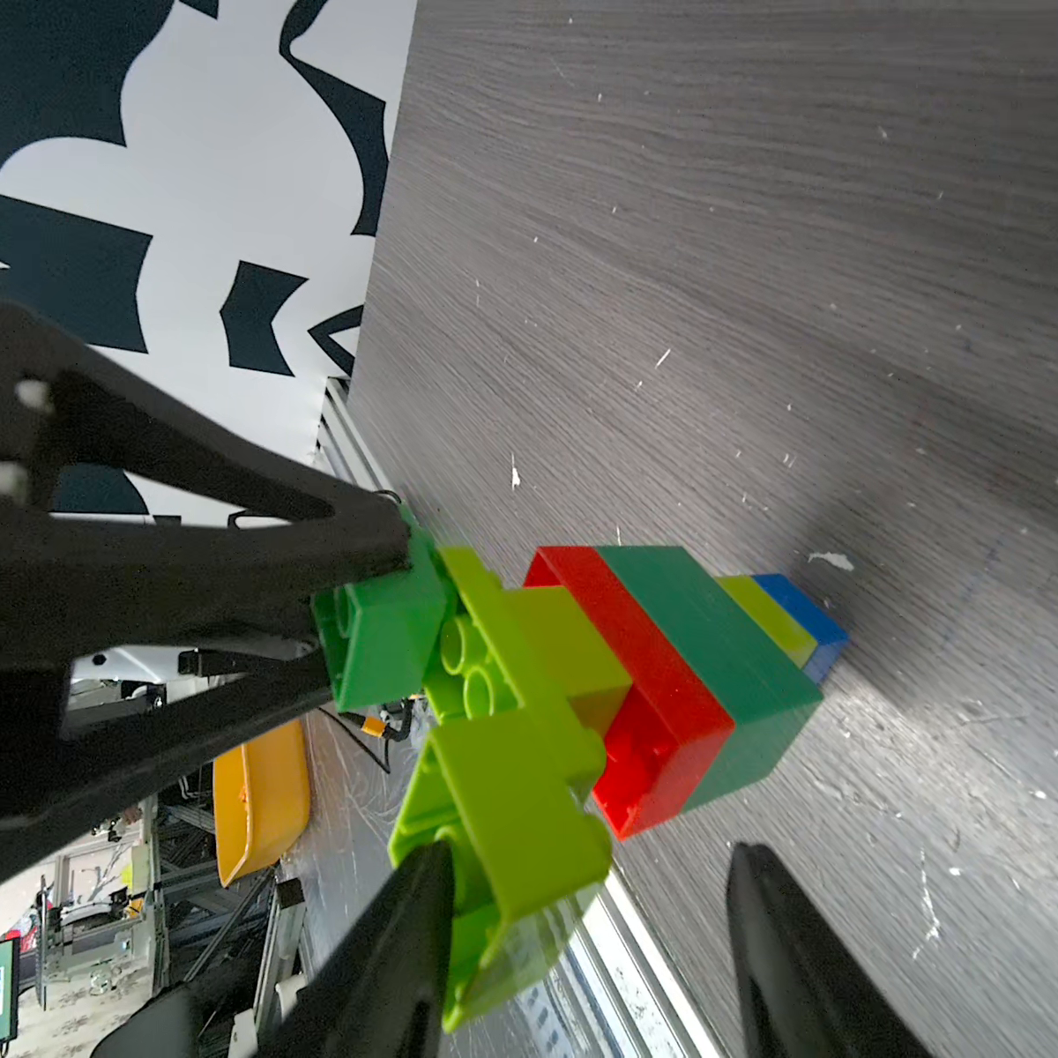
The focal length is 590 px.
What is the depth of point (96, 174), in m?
0.489
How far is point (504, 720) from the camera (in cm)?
10.5
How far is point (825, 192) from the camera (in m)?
0.204
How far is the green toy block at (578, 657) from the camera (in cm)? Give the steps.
True size: about 3.3 cm
Opposite edges: (534, 588), (615, 715)
Apparent size = sqrt((615 - 534)^2 + (715 - 588)^2) = 151 px
Distance = focal length * true size / apparent size = 590 * 3.3 / 151 = 12.9 cm
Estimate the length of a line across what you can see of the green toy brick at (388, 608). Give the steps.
True size: about 3.2 cm
Opposite edges: (320, 636), (450, 584)
Apparent size = sqrt((450 - 320)^2 + (636 - 584)^2) = 140 px
